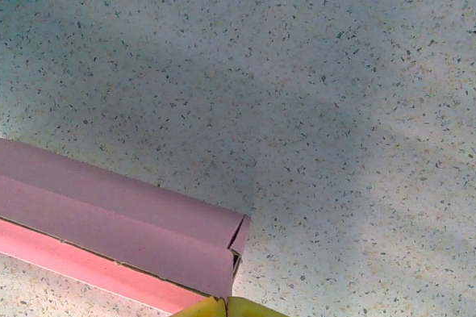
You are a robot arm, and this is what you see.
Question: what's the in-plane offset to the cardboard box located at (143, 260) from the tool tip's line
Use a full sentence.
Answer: Lining up the fingers on the cardboard box means moving them 1 in to the left and 0 in up.

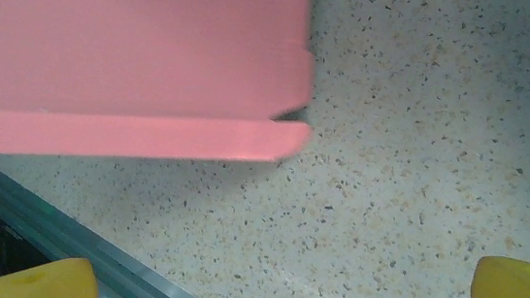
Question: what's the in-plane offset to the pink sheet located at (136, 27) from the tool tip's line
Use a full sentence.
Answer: Lining up the fingers on the pink sheet means moving them 4 in to the left and 1 in up.

